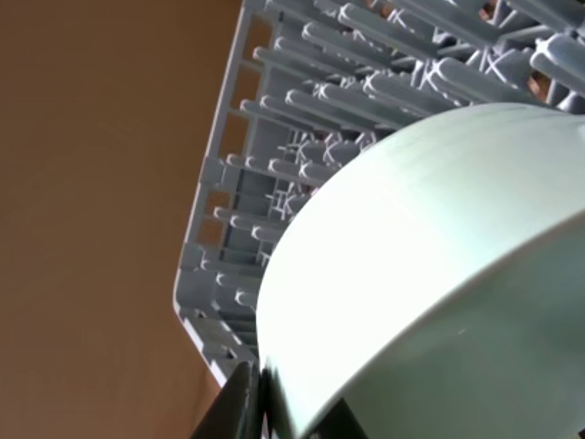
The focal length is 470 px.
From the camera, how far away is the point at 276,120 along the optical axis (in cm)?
46.1

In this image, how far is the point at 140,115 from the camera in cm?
60.5

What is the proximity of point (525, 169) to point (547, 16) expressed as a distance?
20.3 cm

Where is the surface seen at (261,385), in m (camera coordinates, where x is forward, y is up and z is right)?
(0.092, -0.033, -0.006)

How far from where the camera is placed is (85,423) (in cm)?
61.5

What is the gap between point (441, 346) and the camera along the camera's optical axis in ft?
0.490

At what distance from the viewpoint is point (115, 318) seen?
2.027 ft

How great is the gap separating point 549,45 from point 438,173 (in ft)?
0.387

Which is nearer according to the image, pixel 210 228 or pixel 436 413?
pixel 436 413

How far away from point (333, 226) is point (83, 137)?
569 millimetres

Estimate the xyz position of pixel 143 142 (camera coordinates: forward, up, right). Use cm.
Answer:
(61.0, 10.2, -19.7)

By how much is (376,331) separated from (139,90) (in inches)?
23.70

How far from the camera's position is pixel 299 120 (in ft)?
1.396

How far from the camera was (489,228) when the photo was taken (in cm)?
6.7

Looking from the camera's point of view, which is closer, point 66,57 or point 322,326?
point 322,326

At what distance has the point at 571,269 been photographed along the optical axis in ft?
0.450

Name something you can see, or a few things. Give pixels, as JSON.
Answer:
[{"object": "bowl", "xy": [485, 278]}]
